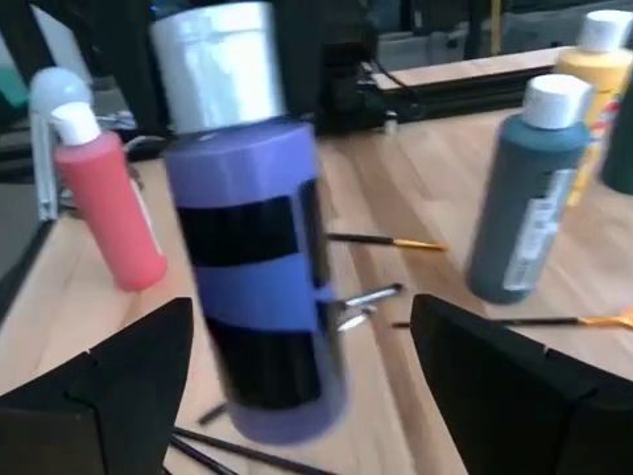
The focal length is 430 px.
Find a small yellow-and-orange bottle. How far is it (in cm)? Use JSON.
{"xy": [599, 61], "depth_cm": 31.9}
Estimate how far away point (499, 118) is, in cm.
54.8
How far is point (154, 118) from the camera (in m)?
0.089
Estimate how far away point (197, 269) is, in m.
0.102
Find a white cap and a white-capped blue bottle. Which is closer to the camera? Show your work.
White cap: pixel (608, 24), depth ≈ 31.3 cm
White-capped blue bottle: pixel (543, 133), depth ≈ 24.7 cm
Comparison: 24.7 < 31.3
Closer to the camera: white-capped blue bottle
